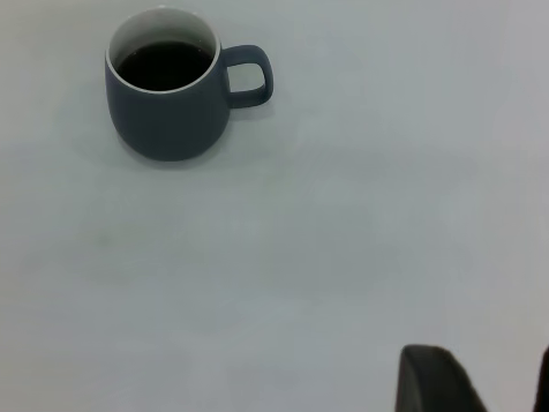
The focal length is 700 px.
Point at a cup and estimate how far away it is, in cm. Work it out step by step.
Position in the image: (167, 121)
Opposite edges: (130, 18), (222, 131)
Size in pixels = sqrt((222 - 130)^2 + (131 - 18)^2) = 146 px
Actual size ≈ 11.1 cm
Distance from the camera = focal length * actual size / size in pixels = 700 * 11.1 / 146 = 53.2 cm
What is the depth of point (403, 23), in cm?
64.5
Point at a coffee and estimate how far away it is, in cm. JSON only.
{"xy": [163, 66], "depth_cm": 54.9}
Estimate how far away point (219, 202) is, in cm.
54.7
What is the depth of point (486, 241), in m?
0.534
